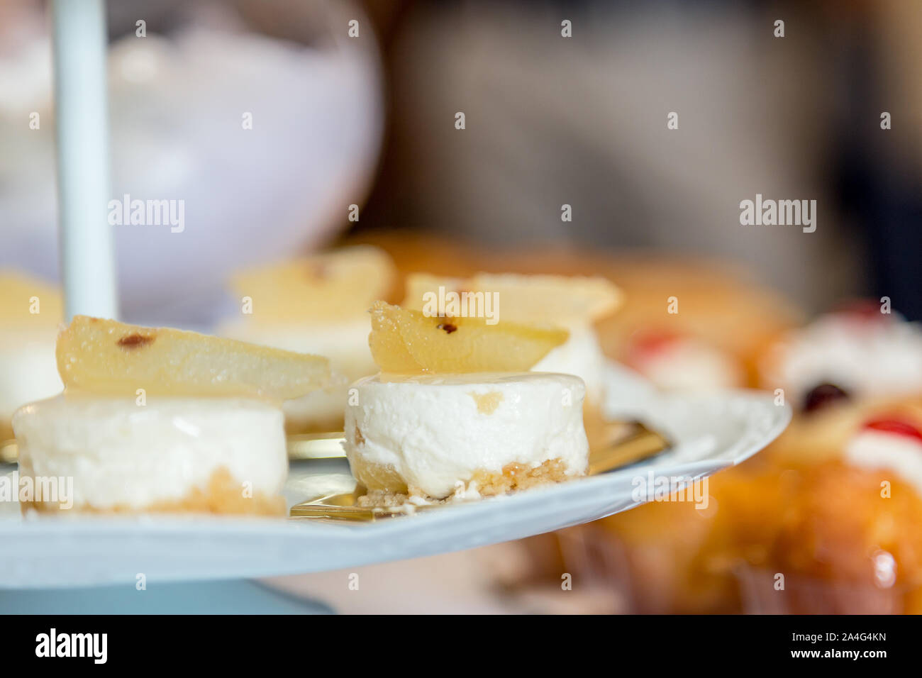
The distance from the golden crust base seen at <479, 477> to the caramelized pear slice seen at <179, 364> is 6.4 centimeters.
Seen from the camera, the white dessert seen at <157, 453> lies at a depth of 23.5 centimeters.
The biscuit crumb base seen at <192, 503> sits 23.8 centimeters from the camera.
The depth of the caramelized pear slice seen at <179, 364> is 24.0 centimeters.
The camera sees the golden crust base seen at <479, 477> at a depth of 26.0 centimeters.
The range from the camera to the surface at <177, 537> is 19.2 centimeters.
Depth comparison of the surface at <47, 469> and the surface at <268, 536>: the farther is the surface at <47, 469>.
